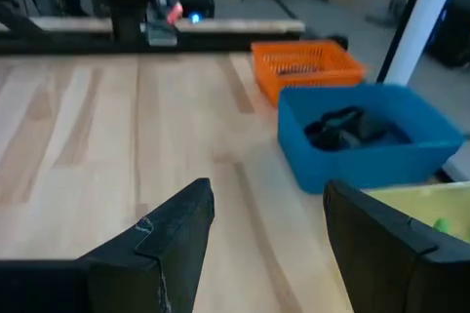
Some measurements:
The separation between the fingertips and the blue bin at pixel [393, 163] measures 26.2 cm.
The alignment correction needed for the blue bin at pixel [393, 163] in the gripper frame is 14.5 cm to the right and 8.2 cm down.
